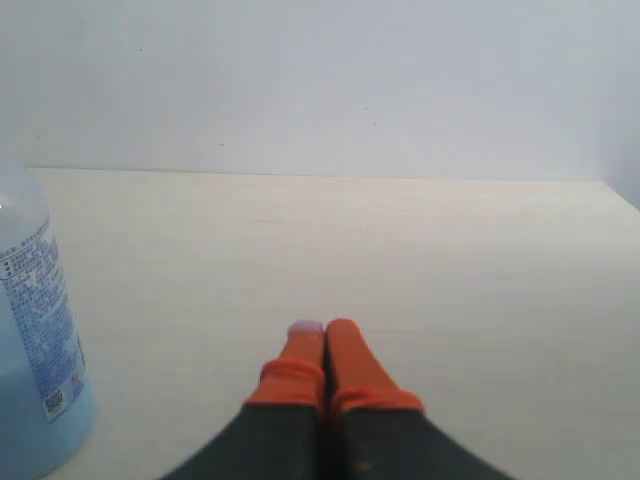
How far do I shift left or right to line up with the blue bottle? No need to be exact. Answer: 16cm to the left
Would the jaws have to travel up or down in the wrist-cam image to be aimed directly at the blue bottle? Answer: down
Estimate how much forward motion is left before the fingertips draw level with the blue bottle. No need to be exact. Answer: 13cm
